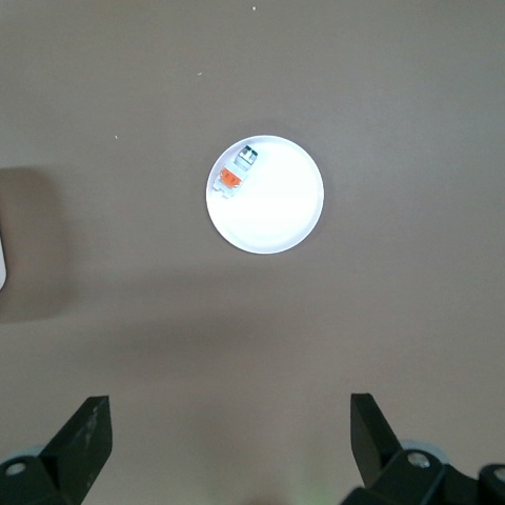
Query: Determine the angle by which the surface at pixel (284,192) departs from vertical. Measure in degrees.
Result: 87 degrees
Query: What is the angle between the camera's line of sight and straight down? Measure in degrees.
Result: 7 degrees
